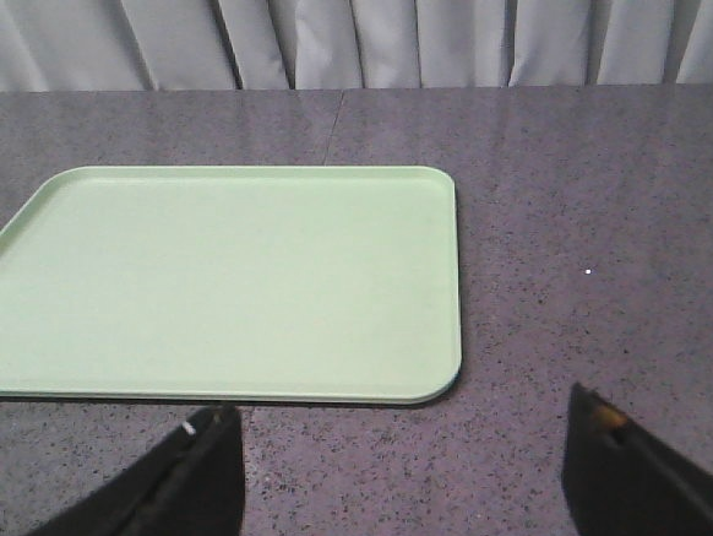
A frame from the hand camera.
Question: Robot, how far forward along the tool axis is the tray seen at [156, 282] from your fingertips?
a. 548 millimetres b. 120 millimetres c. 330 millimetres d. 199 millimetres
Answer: c. 330 millimetres

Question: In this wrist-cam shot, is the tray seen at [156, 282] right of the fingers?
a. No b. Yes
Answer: a. No

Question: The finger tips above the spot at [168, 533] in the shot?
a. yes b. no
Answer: a. yes

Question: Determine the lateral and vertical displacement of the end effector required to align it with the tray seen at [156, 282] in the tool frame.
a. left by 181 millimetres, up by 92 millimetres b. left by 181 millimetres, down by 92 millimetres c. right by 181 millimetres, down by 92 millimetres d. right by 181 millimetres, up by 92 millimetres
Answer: b. left by 181 millimetres, down by 92 millimetres

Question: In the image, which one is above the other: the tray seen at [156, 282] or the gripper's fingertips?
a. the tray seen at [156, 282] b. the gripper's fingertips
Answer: a. the tray seen at [156, 282]

